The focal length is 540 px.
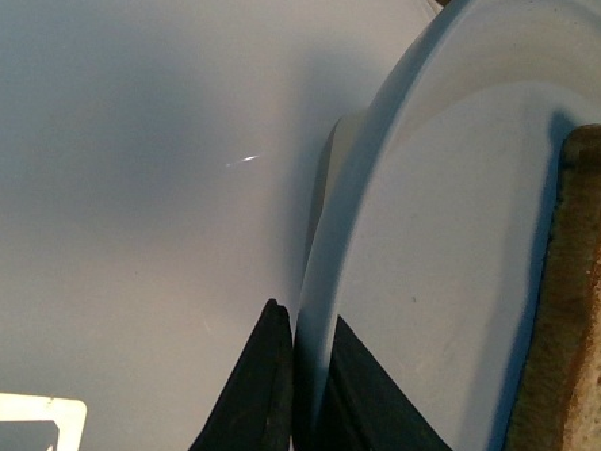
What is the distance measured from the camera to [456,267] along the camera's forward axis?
0.135m

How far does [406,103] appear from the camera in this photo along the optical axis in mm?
88

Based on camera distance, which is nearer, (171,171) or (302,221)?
(171,171)

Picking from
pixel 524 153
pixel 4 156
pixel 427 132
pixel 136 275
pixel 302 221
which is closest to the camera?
pixel 427 132

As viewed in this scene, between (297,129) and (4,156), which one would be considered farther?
(297,129)

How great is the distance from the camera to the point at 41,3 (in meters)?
0.385

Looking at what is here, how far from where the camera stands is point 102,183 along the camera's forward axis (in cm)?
40.0

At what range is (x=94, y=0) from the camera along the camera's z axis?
413 mm

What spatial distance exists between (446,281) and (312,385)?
61 millimetres

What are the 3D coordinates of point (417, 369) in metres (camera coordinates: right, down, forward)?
(0.027, 0.033, 0.129)

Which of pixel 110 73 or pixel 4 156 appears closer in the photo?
pixel 4 156

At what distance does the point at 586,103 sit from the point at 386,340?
100 millimetres

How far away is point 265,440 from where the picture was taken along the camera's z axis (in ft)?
0.223

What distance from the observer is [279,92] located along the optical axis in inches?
20.52

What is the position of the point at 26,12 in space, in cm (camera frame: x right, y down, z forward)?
(-20.4, -15.9, 37.8)

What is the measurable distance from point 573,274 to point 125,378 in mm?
334

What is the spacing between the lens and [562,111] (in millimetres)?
160

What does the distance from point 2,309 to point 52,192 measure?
88 millimetres

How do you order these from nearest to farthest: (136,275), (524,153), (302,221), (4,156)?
(524,153), (4,156), (136,275), (302,221)

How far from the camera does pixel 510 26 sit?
13.5 cm

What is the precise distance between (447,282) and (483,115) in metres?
0.043

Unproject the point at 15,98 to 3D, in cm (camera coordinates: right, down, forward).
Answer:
(-20.5, -9.1, 36.6)
